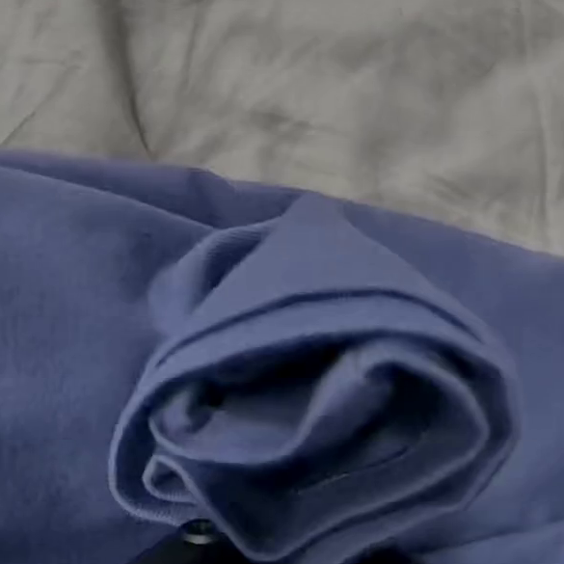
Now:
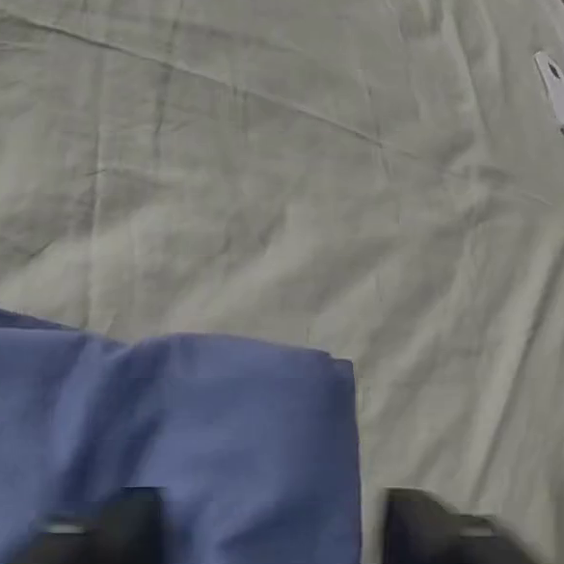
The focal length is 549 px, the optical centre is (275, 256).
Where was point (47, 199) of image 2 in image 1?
[485, 10]
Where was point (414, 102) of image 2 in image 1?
out of view
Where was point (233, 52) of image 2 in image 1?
out of view
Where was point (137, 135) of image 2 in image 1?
out of view
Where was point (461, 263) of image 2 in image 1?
out of view
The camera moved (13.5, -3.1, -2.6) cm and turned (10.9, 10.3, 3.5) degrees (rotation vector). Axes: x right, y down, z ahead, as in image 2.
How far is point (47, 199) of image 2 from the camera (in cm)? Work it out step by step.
Same point in image 1: (485, 10)
Lens distortion: too large to triangulate
Estimated depth ~ 22.4 cm
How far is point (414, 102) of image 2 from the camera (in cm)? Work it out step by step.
Same point in image 1: out of view, so can't triangulate
Estimated depth ~ 43.5 cm
